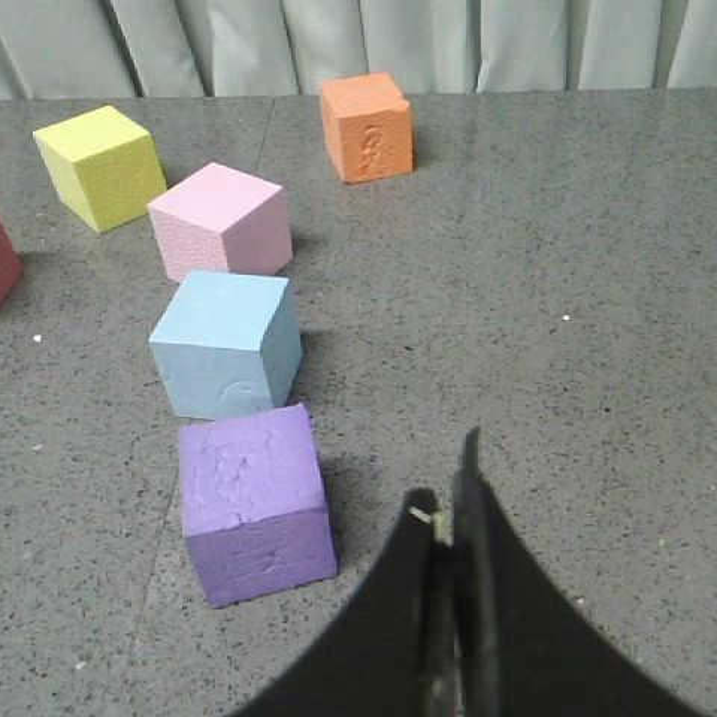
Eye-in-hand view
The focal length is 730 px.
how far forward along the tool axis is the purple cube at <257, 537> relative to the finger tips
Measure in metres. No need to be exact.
0.16 metres.
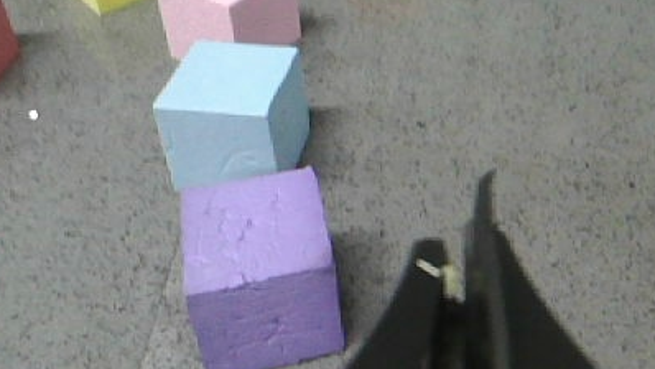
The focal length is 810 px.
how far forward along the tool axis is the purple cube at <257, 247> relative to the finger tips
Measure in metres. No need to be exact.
0.19 metres.
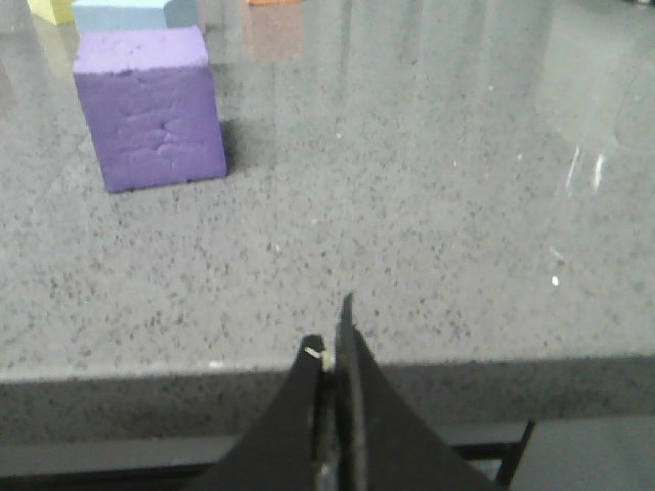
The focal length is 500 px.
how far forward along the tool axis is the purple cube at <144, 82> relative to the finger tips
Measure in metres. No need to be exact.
0.14 metres.
